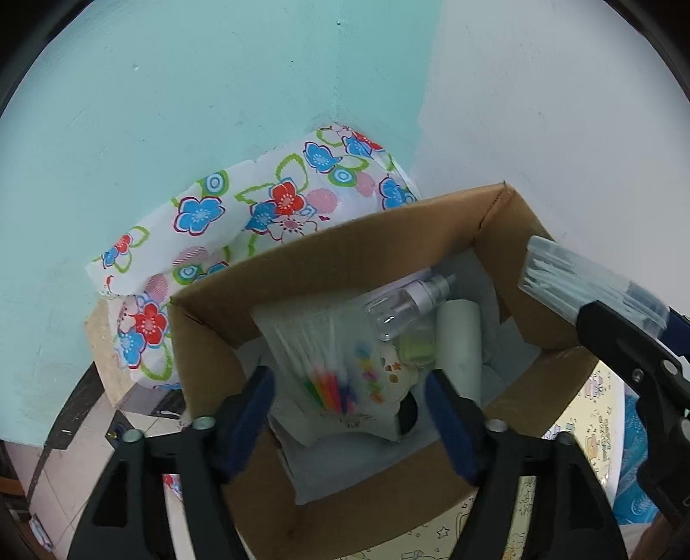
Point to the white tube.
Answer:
(459,345)

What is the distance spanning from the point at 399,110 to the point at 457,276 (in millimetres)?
301

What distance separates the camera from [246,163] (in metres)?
0.40

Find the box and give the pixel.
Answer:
(328, 254)

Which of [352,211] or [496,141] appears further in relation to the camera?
[352,211]

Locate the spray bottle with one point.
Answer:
(410, 302)

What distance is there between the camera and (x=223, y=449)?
6.0 centimetres

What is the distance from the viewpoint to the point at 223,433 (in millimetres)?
66

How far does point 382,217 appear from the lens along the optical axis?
15.3 centimetres

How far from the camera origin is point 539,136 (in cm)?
24.4

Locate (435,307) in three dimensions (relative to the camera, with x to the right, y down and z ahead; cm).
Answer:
(8.2, 2.1, 23.9)

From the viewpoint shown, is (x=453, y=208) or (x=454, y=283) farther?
(x=454, y=283)

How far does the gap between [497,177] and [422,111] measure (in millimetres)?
154

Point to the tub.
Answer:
(591, 280)

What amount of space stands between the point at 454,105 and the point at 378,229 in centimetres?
29.8

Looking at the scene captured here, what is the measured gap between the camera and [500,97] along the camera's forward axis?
9.64 inches

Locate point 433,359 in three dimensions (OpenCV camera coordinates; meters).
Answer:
(0.076, 0.067, 0.221)

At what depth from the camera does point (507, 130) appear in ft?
0.89

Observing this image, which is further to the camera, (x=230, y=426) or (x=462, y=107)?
(x=462, y=107)

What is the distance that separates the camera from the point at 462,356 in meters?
0.21
